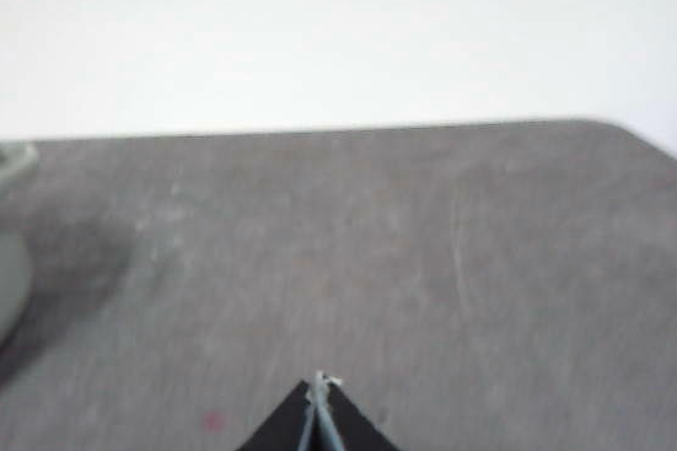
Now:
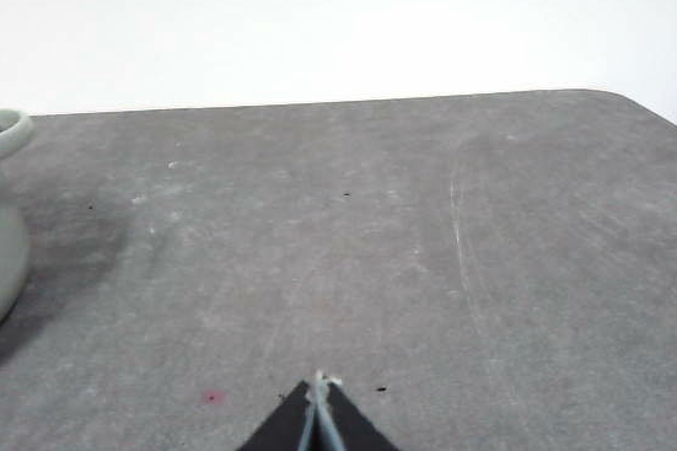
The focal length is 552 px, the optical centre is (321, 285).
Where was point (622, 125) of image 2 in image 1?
[619, 155]
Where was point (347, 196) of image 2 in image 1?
[348, 223]
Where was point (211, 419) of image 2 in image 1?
[211, 447]
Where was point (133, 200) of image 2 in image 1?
[136, 226]
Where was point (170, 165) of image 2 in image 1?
[173, 191]
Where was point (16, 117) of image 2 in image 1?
[23, 150]
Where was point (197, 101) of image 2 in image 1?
[201, 128]
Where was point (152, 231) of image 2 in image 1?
[155, 257]
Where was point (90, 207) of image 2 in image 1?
[93, 232]
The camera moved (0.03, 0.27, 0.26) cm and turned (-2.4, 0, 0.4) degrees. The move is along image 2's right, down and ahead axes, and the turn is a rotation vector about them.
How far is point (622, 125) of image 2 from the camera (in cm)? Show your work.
In image 1: (619, 155)
Lens distortion: small
Corrected for the turn = (619, 155) rotated by (2.4, 0, -0.4) degrees = (621, 128)
Parallax in y = 128 - 125 = 3 px, too small to triangulate
Depth ≈ 60.9 cm
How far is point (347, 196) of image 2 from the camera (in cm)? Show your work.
In image 1: (348, 223)
Lens distortion: small
Corrected for the turn = (348, 223) rotated by (2.4, 0, -0.4) degrees = (348, 199)
Parallax in y = 199 - 196 = 3 px, too small to triangulate
Depth ≈ 48.5 cm
